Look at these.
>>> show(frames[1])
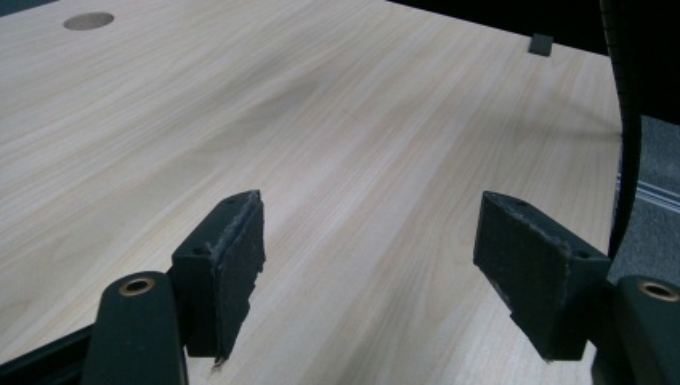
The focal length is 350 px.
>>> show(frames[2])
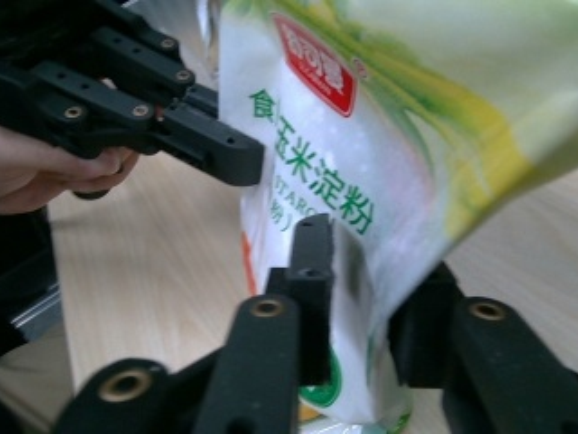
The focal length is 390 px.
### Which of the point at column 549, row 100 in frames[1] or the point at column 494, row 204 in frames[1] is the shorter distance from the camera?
Closer: the point at column 494, row 204 in frames[1]

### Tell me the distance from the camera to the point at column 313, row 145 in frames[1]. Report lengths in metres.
0.248 m.

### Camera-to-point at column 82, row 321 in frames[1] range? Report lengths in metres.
Roughly 0.162 m from the viewpoint.

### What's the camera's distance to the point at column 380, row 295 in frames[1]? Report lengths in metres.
It's about 0.174 m away.

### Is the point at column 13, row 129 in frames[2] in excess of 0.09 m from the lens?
Yes

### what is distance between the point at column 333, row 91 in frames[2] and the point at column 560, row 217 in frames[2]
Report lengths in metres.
approx 0.164 m

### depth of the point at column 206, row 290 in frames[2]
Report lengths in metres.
Looks like 0.244 m.

